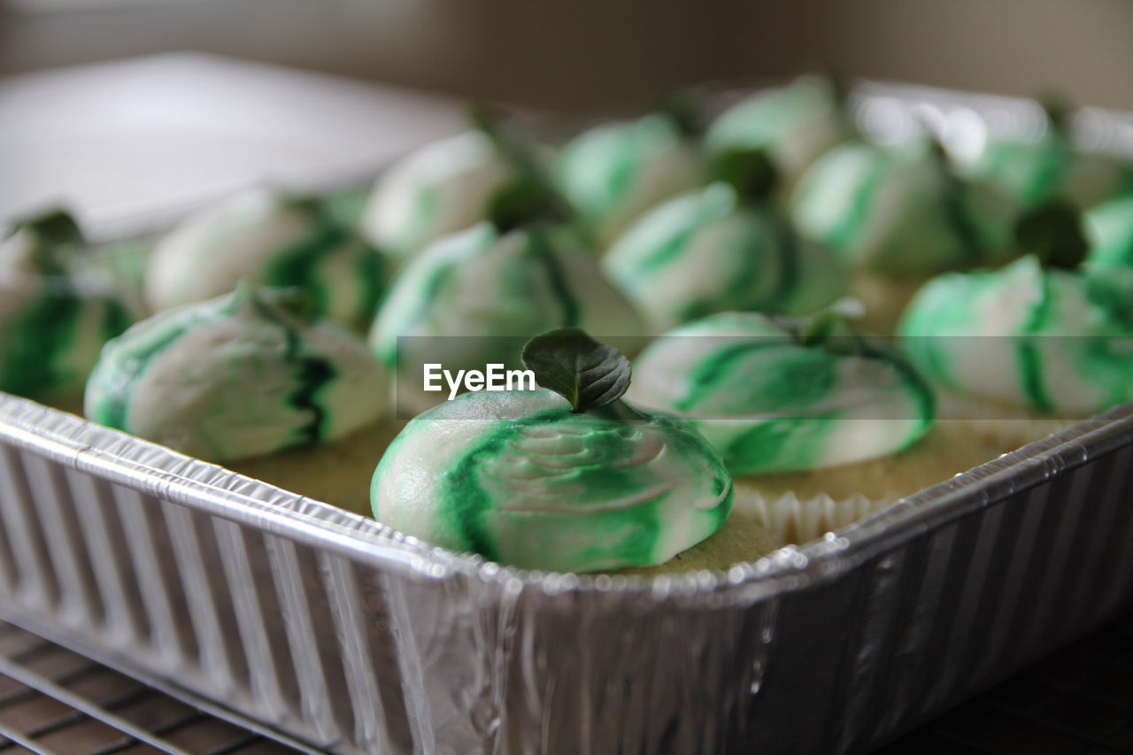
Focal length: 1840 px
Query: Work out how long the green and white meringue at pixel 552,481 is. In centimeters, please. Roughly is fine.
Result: 5
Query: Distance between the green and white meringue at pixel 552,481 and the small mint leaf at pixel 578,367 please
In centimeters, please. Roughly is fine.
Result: 2
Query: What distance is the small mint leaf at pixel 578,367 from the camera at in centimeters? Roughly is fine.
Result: 29
